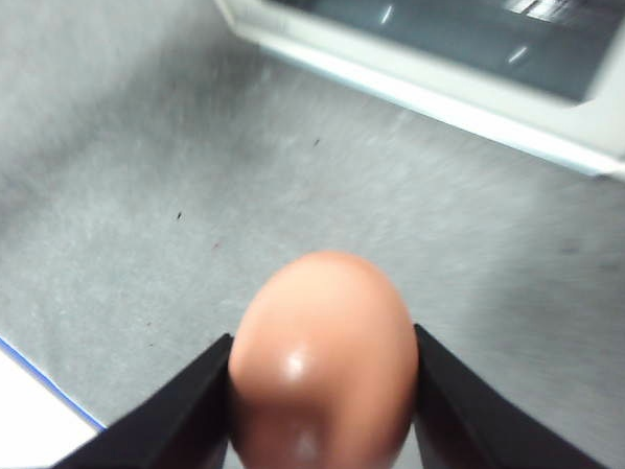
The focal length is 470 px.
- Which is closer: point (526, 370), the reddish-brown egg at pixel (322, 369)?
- The reddish-brown egg at pixel (322, 369)
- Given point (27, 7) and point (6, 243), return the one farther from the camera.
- Point (27, 7)
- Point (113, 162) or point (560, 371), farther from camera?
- Point (113, 162)
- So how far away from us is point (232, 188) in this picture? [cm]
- Approximately 37.4 cm
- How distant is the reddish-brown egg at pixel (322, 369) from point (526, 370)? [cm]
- Approximately 23.9 cm
